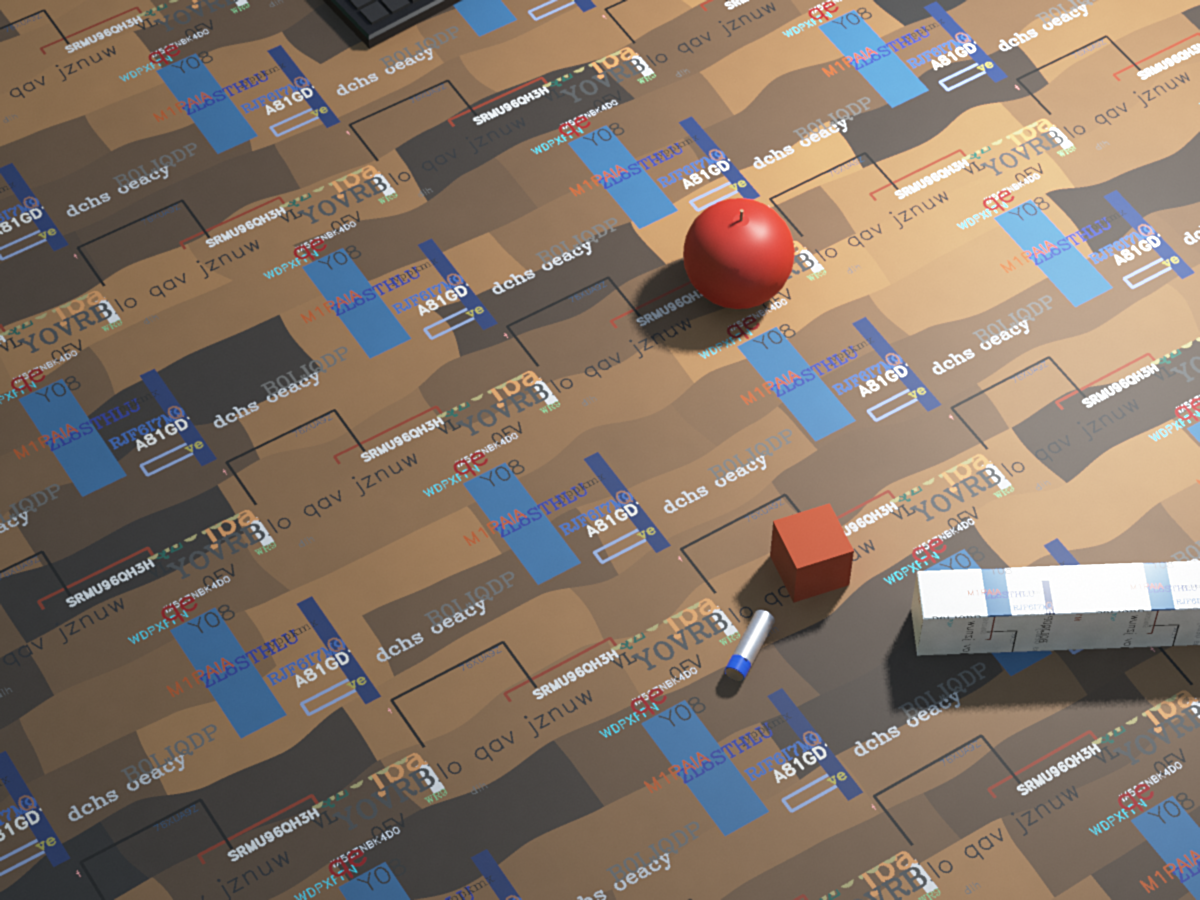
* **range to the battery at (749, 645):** 2.1 m
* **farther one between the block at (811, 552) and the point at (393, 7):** the point at (393, 7)
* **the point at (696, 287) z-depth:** 2.2 m
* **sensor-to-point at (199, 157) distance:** 2.3 m
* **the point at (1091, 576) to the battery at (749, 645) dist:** 0.2 m
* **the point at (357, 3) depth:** 2.4 m
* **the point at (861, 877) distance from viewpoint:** 2.0 m
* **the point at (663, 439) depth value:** 2.2 m
